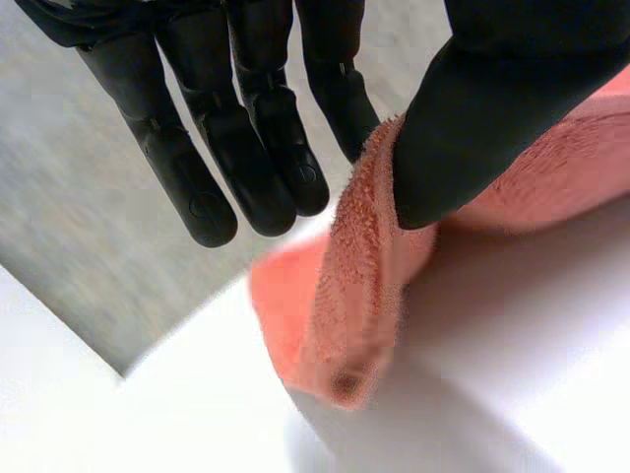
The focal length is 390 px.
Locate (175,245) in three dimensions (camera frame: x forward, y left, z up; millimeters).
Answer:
(576, 209, -9)

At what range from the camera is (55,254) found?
52.9 centimetres

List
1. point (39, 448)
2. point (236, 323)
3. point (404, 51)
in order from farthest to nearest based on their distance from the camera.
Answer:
1. point (404, 51)
2. point (236, 323)
3. point (39, 448)

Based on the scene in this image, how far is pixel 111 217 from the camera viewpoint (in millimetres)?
544

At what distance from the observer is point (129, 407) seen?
1.456ft

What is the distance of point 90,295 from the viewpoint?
21.61 inches

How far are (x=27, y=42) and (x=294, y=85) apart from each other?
35.1 centimetres

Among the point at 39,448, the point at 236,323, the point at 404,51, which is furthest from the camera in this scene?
the point at 404,51

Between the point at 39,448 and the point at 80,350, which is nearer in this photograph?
the point at 39,448

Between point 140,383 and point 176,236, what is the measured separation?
0.208 m

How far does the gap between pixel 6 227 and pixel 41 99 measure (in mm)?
175

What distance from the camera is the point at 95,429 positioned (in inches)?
16.53

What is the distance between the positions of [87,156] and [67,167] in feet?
0.095

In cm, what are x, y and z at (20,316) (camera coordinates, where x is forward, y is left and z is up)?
(45.4, 35.0, -9.1)

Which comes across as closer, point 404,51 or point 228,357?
point 228,357

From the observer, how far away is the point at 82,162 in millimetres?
523

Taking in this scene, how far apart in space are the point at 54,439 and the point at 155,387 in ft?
0.348

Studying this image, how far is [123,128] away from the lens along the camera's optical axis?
1.746 ft

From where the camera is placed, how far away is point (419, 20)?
2.102ft

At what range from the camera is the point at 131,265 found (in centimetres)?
56.1

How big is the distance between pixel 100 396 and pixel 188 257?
0.698ft

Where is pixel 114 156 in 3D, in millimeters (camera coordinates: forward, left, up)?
(534, 280, 116)

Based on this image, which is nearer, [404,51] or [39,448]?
[39,448]
